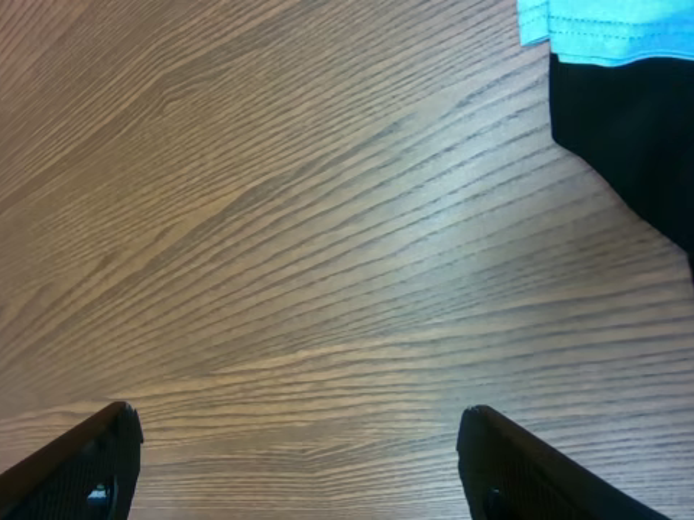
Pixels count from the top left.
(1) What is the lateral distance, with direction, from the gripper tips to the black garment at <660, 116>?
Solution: 15.6 cm right
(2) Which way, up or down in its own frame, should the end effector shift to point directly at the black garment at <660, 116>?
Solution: up
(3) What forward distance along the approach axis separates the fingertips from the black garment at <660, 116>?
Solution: 13.7 cm
